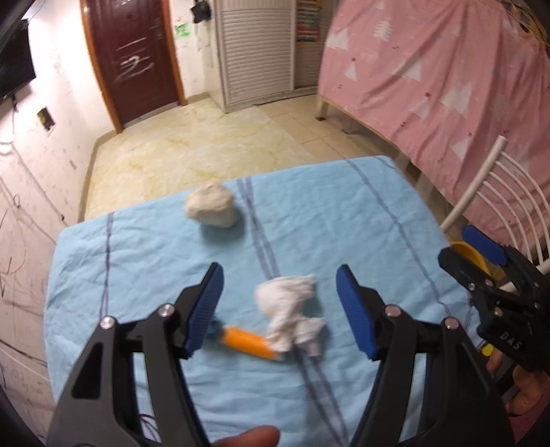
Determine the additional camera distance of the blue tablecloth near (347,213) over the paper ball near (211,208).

4.0 centimetres

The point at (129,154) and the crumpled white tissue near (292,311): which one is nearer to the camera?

the crumpled white tissue near (292,311)

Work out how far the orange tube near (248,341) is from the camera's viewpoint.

16.2 centimetres

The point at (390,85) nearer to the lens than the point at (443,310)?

no

